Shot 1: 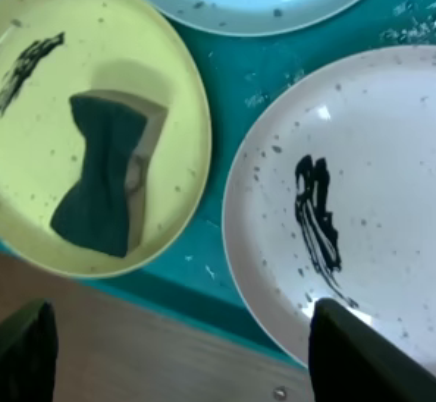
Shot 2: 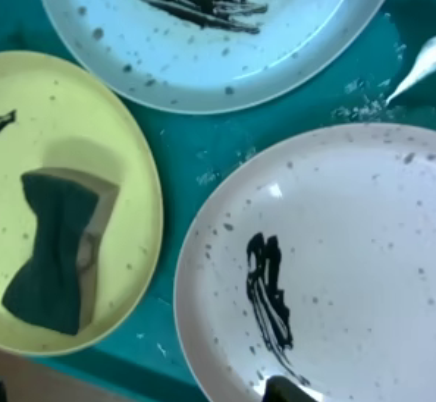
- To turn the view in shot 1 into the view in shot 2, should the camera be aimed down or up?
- up
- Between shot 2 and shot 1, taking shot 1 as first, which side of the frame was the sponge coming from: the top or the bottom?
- the top
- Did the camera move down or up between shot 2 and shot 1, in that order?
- down
